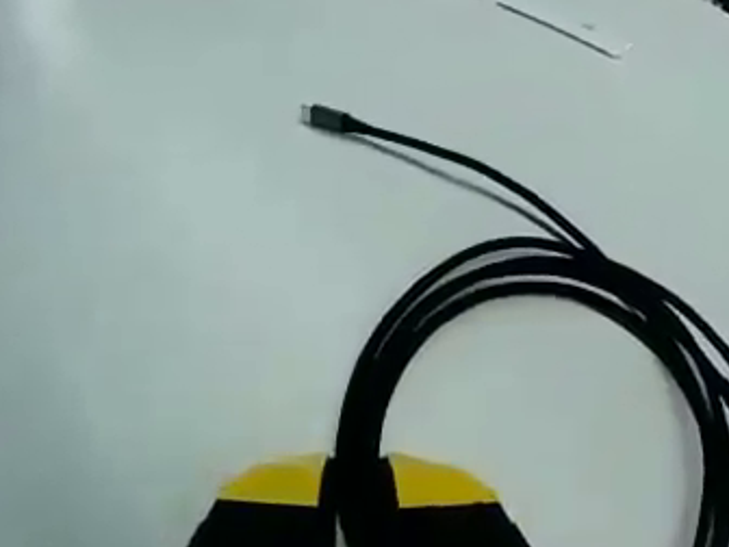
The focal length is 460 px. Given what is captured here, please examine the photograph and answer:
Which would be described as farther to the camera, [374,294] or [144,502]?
[374,294]

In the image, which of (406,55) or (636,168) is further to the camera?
(406,55)

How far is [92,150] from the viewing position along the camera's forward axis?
21.4cm

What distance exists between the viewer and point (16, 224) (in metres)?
0.181

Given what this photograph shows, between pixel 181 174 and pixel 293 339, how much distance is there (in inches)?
4.15

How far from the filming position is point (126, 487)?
119mm

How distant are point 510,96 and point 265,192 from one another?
161 millimetres

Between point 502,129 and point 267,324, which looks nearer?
point 267,324

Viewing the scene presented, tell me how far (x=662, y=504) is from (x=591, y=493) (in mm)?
30

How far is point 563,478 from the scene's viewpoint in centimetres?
12.6

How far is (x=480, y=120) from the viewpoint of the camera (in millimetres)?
235

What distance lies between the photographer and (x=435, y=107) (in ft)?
0.788

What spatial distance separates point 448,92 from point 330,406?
195mm

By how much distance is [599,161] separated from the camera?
221 millimetres

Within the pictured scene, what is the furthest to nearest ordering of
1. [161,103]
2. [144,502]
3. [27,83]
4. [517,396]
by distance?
[27,83], [161,103], [517,396], [144,502]

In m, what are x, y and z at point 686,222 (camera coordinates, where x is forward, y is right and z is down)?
(0.197, 0.170, -0.025)

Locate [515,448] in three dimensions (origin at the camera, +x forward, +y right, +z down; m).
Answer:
(0.133, 0.048, 0.056)

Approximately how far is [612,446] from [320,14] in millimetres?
346

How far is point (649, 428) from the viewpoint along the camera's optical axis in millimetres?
134

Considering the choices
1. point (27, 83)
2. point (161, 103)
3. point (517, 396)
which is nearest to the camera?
point (517, 396)

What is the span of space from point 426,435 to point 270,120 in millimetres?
174

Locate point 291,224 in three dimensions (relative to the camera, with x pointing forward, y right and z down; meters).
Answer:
(0.185, -0.030, -0.020)

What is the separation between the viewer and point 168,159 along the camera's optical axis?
20.9 centimetres
